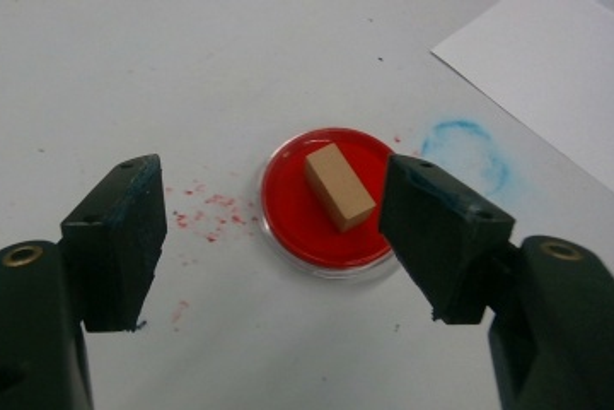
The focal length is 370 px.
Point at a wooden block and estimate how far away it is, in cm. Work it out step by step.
Pixel: (340, 192)
Edge pixels: (319, 199), (355, 175)
Size in pixels = sqrt((355 - 319)^2 + (199 - 175)^2) = 43 px
Actual size ≈ 2.0 cm
Distance from the camera = focal length * actual size / size in pixels = 370 * 2.0 / 43 = 17.2 cm
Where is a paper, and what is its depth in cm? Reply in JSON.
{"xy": [534, 52], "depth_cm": 22.5}
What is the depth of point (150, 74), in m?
0.244
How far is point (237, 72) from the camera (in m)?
0.238
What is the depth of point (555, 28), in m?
0.230
